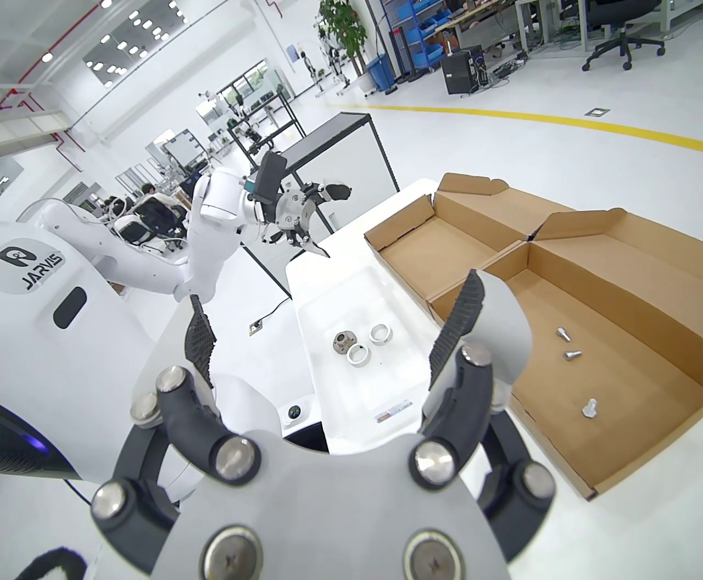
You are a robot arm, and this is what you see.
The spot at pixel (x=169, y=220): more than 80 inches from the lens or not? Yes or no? Yes.
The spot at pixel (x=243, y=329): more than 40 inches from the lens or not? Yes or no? Yes.
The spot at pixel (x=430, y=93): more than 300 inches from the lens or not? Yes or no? No.
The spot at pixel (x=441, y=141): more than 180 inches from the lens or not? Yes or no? No.
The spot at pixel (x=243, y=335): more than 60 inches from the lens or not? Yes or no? Yes.
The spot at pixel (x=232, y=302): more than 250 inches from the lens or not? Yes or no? No.
